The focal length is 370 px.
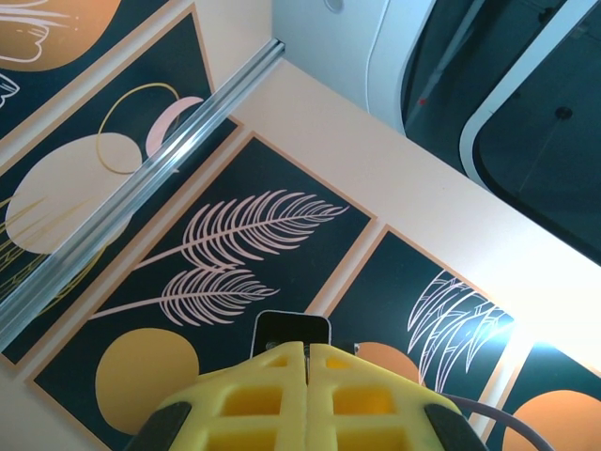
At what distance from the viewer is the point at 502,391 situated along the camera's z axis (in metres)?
0.680

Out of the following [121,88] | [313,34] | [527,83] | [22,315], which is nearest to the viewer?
[121,88]

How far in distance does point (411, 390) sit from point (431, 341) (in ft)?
2.285

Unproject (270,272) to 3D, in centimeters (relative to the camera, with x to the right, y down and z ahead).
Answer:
(-5.4, 8.7, 71.9)

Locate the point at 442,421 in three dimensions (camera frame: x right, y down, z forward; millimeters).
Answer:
(23, 31, 59)

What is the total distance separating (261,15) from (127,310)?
25.16 inches

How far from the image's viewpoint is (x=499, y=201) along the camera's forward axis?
31.10 inches

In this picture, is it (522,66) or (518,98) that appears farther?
(518,98)

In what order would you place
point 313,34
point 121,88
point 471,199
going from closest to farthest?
point 121,88
point 471,199
point 313,34

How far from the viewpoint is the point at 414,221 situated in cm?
76.6

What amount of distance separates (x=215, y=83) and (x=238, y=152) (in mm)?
149

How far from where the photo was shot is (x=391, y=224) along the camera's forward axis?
2.501 ft

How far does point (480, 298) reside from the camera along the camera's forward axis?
2.386ft

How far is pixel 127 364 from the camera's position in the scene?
2.145ft

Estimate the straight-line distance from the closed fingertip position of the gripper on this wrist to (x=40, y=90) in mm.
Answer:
528

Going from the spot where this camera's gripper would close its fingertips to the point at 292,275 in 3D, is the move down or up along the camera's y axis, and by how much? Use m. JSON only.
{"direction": "down", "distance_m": 0.059}

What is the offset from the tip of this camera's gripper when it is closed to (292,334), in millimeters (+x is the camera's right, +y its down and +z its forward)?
(-5, 25, 112)

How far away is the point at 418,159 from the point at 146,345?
0.662 meters

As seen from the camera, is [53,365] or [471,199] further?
[471,199]

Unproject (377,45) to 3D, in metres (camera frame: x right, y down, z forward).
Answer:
(0.379, -0.869, 1.764)

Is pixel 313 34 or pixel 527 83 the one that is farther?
pixel 527 83

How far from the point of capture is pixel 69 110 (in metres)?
0.510

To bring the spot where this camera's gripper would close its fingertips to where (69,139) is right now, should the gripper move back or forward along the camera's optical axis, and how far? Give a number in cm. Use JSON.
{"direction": "forward", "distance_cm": 44.7}

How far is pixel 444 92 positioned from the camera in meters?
2.288

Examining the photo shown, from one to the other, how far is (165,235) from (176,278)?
89 millimetres

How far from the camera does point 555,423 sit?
0.669 metres

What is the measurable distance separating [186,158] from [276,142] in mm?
193
